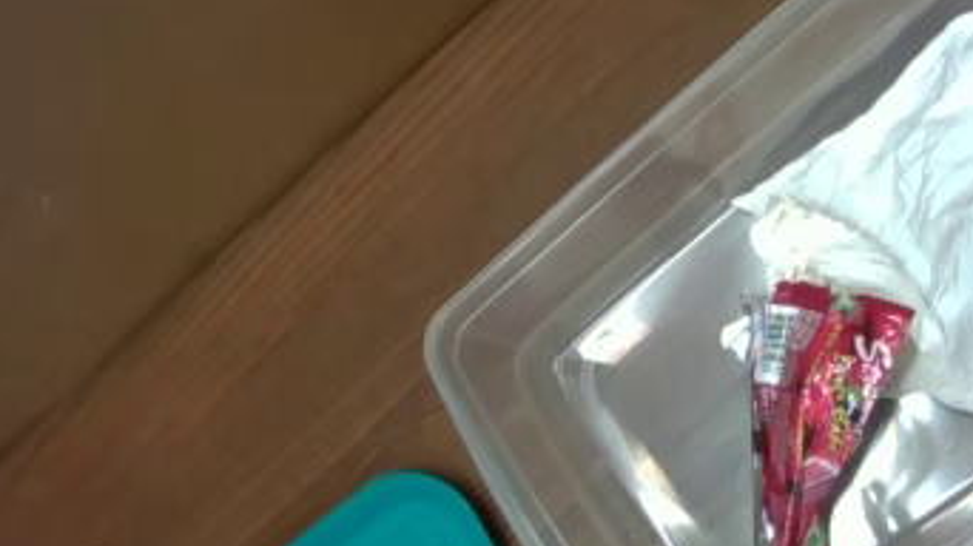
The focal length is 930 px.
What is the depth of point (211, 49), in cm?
44.9
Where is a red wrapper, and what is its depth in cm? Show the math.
Pixel: (829, 336)
Edges: (760, 543), (841, 294)
Size in pixels = √((841 − 760)² + (543 − 294)²) = 262 px
True size ≈ 10.6 cm
Distance from the camera = focal length × true size / size in pixels = 930 × 10.6 / 262 = 37.6 cm
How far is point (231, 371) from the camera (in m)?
0.552
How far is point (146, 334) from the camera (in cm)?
58.6
